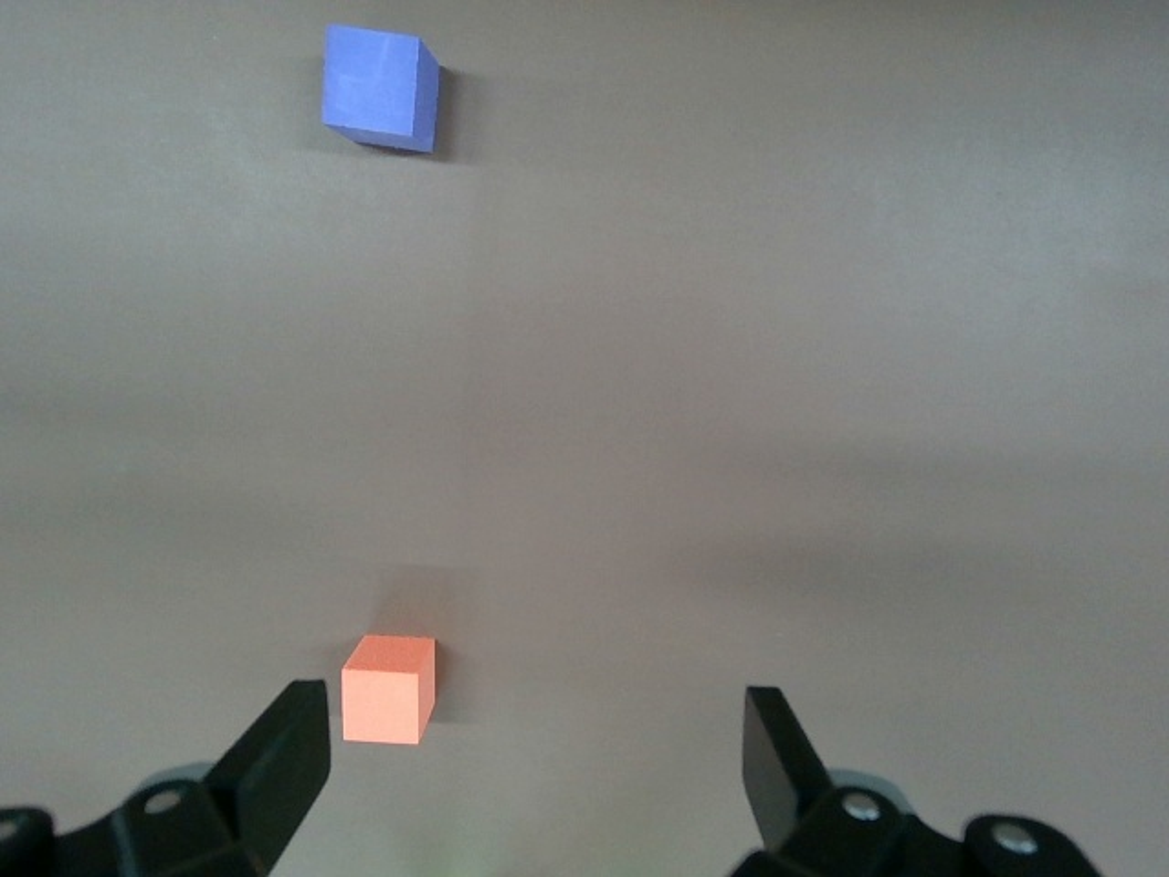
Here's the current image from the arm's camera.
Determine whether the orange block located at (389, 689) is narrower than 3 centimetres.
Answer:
no
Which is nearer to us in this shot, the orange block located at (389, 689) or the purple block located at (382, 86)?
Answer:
the purple block
